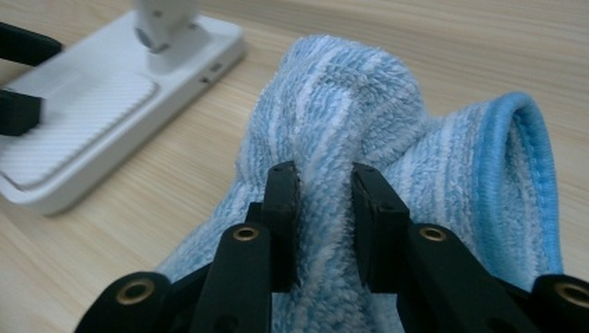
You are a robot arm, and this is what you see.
Query: How far are the surface at (346,197) and the surface at (361,60) from each other? No need to be exact.
Result: roughly 0.05 metres
Query: distance camera the surface at (349,228)
No need to be exact.
Result: roughly 0.09 metres
Query: Check: the surface at (361,60) nearer than 0.04 metres to camera? Return a boolean.
Result: false
Query: Along the viewing direction, how far away is the surface at (523,215)? No need to be exact.
Result: roughly 0.10 metres
